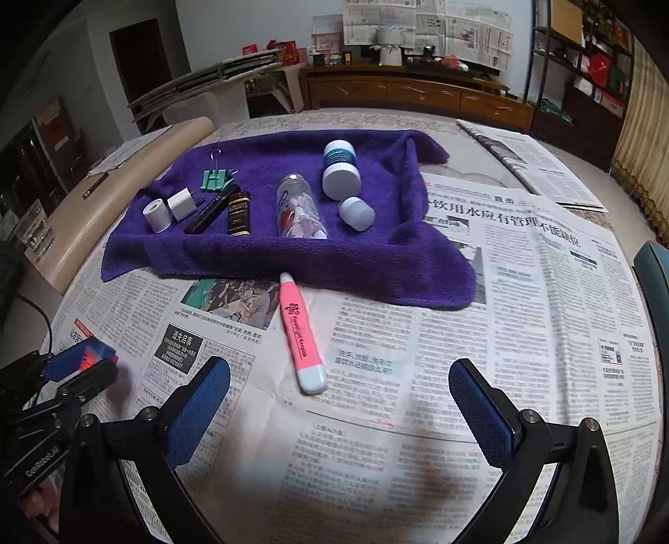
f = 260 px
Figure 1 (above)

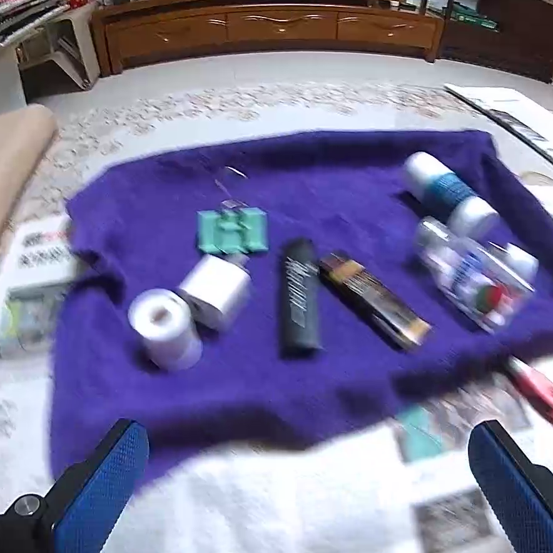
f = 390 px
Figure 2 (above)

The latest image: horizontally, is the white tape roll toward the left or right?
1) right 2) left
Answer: 2) left
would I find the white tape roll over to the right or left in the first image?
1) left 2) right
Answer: 1) left
